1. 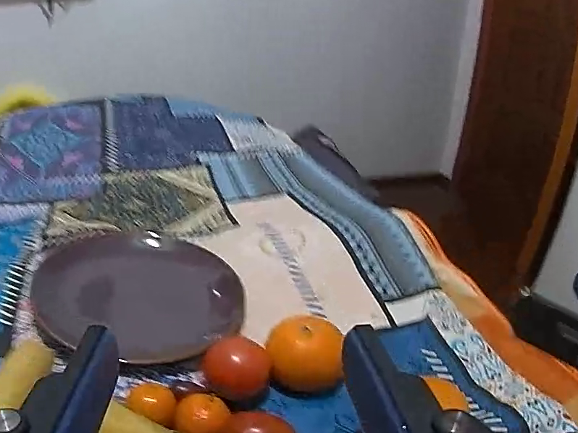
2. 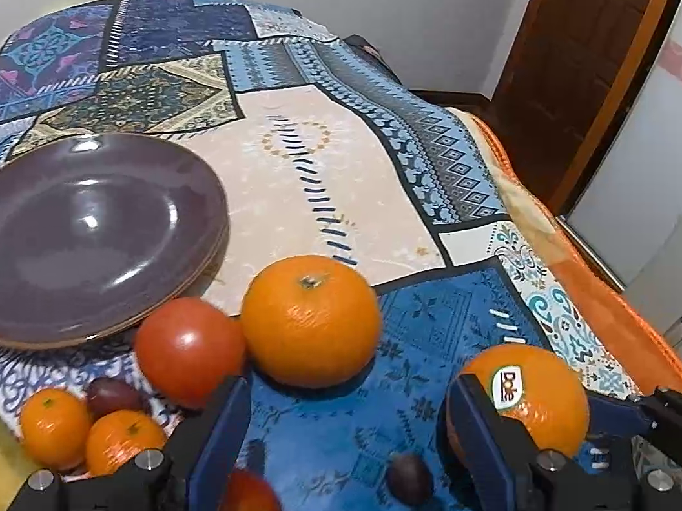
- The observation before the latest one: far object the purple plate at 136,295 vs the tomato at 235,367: purple plate
